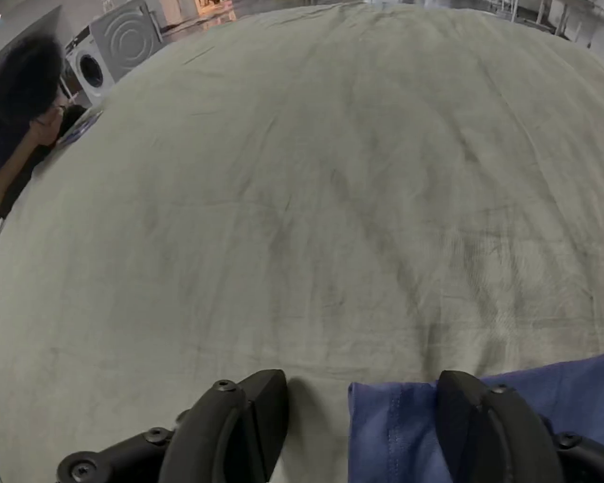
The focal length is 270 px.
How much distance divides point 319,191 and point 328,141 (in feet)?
0.16

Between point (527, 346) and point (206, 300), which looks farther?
point (206, 300)

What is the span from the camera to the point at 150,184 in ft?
0.70

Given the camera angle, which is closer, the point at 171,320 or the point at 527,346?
the point at 527,346

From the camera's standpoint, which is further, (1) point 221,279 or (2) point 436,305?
(1) point 221,279

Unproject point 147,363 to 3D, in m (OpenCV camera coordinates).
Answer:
(-0.090, 0.065, 0.128)

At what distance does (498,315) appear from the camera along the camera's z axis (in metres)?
0.10

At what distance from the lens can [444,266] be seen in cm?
11.6

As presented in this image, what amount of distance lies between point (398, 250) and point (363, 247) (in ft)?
0.06

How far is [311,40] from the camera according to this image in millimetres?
341

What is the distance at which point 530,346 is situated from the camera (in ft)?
0.28

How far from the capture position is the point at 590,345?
0.07 m

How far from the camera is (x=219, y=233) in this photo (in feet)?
0.53

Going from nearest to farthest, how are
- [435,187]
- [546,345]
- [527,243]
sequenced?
[546,345]
[527,243]
[435,187]

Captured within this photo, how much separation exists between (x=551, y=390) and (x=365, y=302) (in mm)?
103

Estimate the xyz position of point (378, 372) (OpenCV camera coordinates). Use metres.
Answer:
(0.030, 0.055, 0.100)

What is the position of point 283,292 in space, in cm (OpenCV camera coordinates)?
(-0.9, 2.5, 13.0)

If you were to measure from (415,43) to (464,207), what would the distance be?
1.004 ft

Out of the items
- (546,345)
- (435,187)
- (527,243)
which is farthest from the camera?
(435,187)

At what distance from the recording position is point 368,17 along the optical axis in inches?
16.03

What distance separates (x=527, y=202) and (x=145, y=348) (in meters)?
0.24

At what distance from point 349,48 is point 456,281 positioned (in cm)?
33.4

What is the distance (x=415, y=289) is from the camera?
0.12m
